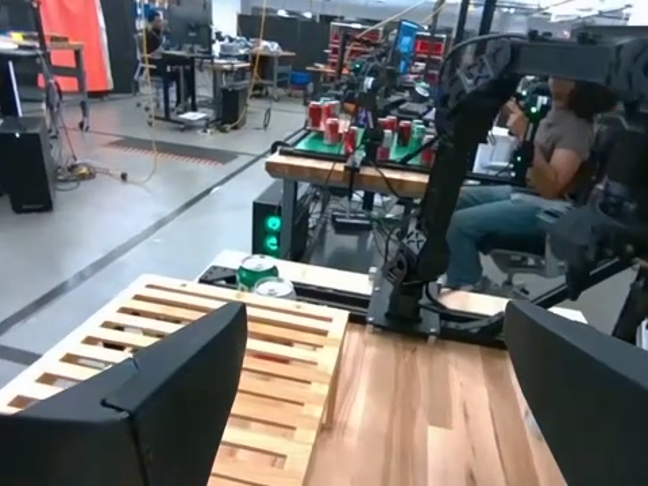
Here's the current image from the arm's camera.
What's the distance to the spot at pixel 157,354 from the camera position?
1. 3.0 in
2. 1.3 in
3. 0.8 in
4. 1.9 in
1.
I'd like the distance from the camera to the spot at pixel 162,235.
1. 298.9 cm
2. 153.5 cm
1.
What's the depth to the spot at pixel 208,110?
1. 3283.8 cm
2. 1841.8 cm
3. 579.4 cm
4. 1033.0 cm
3.
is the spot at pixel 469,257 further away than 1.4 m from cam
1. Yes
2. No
1.
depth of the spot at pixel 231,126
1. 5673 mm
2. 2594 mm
1.
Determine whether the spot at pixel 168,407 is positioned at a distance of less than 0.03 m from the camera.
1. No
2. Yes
1.
